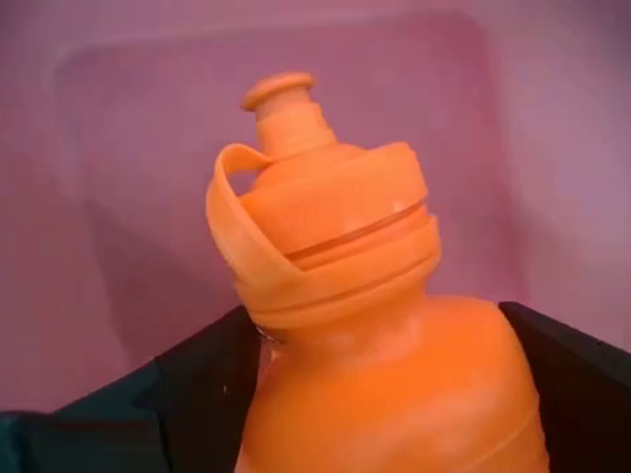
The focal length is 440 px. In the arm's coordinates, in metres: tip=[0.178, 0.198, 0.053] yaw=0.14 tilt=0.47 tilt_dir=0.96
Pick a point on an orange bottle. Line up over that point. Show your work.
Orange bottle: at (356, 310)
Going straight down, the gripper lands at: (385, 323)
Offset right in the picture: about -0.016 m
Offset up in the picture: about 0.008 m
Picture right, in the arm's axes = (cos(yaw), sin(yaw)) = (cos(0.14), sin(0.14)) = (0.990, 0.140)
Picture up, in the arm's axes = (-sin(yaw), cos(yaw)) = (-0.140, 0.990)
Move = offset right * picture right + offset up * picture up = -0.016 * (0.990, 0.140) + 0.008 * (-0.140, 0.990) = (-0.017, 0.006) m
New position = tip + move = (0.178, 0.198) + (-0.017, 0.006) = (0.161, 0.204) m
Length of the move = sqrt((-0.017)^2 + 0.006^2) = 0.018 m
Lined up before the move (within 0.02 m)? 0.018 < 0.02, so yes
